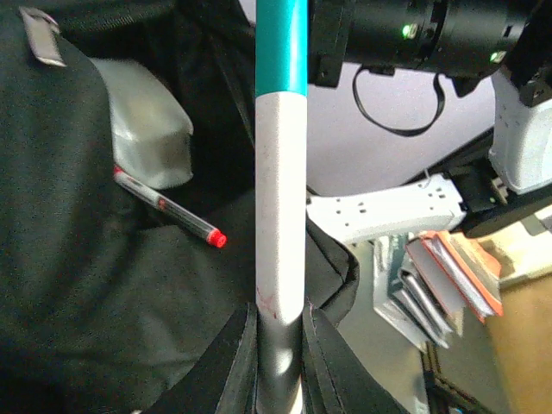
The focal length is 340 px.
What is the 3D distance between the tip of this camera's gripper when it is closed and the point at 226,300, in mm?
117

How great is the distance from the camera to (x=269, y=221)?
0.287 feet

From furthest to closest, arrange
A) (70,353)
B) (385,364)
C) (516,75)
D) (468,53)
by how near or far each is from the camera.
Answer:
1. (385,364)
2. (516,75)
3. (468,53)
4. (70,353)

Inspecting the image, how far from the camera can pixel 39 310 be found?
146mm

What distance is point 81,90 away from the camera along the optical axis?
165 millimetres

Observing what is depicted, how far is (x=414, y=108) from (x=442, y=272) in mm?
303

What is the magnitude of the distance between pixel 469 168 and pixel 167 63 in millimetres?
381

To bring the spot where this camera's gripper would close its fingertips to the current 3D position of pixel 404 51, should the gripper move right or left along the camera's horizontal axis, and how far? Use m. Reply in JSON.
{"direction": "right", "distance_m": 0.079}

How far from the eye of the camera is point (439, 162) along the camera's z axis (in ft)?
2.274

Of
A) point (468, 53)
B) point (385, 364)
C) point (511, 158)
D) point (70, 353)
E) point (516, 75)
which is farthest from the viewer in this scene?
point (385, 364)

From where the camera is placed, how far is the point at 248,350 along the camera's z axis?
0.240ft

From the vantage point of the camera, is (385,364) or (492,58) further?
(385,364)

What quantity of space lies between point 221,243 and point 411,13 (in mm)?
178

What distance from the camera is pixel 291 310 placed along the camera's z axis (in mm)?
88

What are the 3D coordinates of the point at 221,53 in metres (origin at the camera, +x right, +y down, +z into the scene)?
(-0.038, -0.106, 0.229)

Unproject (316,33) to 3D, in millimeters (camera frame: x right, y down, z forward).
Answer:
(22, -96, 182)

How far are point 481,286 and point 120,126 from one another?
0.631 metres

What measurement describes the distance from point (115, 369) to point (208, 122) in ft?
0.594

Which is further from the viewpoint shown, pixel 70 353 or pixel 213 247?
pixel 213 247

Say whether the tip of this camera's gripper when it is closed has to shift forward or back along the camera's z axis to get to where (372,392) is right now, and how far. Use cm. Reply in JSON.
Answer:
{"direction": "back", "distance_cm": 4.3}

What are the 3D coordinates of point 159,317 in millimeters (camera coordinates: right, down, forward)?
(-64, 58, 182)

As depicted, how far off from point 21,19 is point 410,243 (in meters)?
0.651

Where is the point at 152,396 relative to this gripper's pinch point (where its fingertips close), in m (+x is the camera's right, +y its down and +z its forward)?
(-0.062, 0.059, 0.069)

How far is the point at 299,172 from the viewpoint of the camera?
89mm

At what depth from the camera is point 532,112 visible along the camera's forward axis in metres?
0.289

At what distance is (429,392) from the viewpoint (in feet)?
2.176
